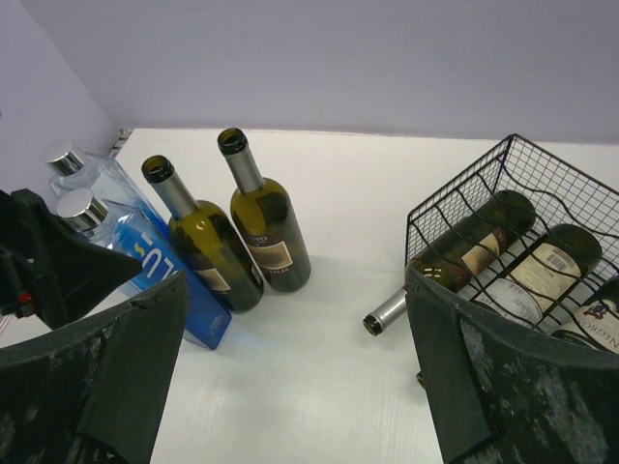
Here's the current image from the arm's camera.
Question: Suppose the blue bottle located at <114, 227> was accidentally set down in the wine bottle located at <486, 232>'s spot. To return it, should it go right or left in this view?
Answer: left

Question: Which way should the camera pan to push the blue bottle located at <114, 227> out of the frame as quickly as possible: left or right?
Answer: right

